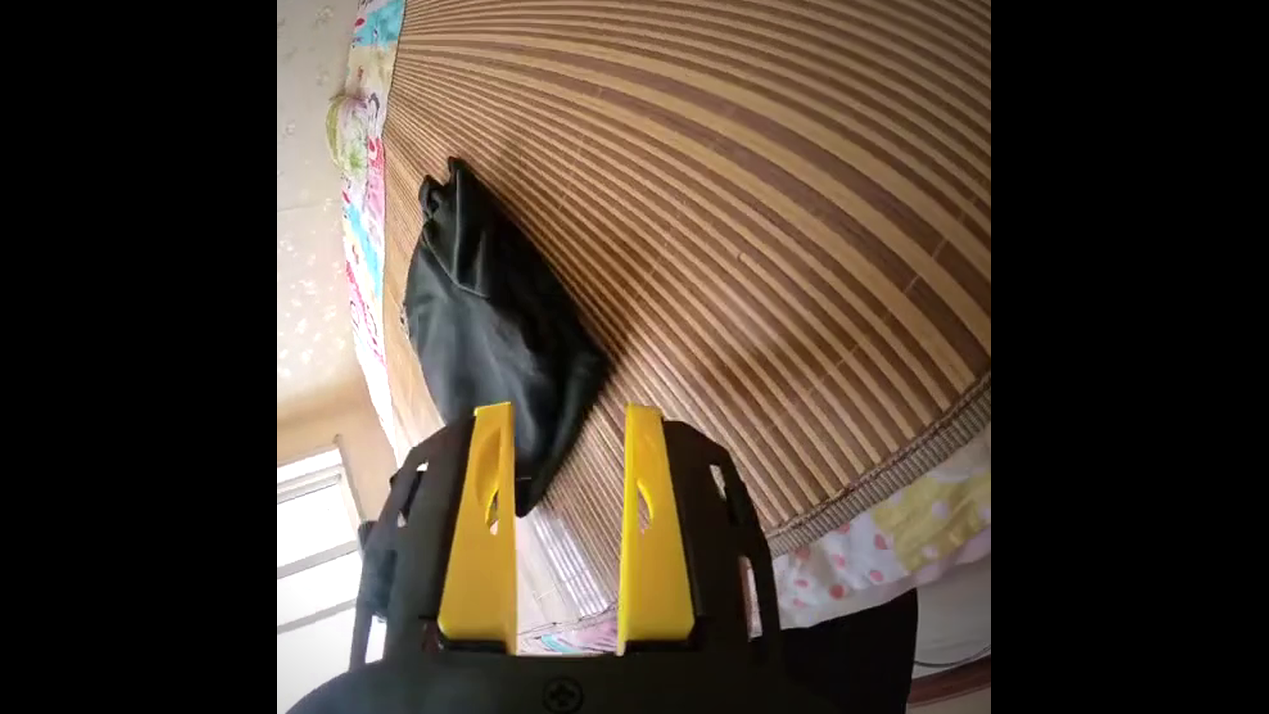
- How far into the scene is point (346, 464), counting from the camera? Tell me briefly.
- It's roughly 1486mm from the lens.
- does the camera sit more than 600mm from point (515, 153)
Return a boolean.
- False
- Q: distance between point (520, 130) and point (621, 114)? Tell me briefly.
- About 110mm apart.
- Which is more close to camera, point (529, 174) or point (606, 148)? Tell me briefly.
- It's point (606, 148).
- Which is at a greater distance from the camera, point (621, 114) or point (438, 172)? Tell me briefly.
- It's point (438, 172).
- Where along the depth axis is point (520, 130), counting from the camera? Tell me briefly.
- Maybe 263mm.
